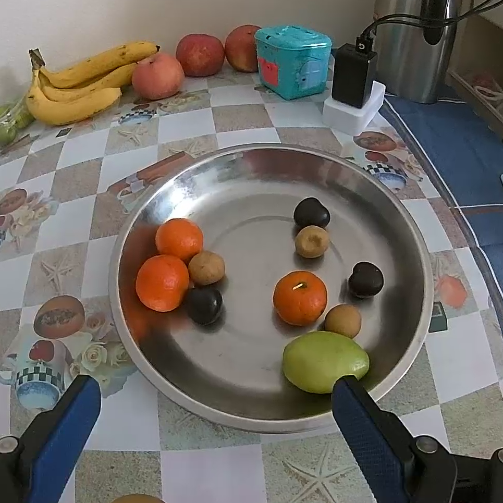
Input: If the image were cropped to keep only x >= width / 2, would the orange at (161, 285) be cut out?
Output: yes
Input: Coming at the green fruit at (315, 358) from the side opposite the orange at (161, 285): is that the right or left in the camera image?
Output: right
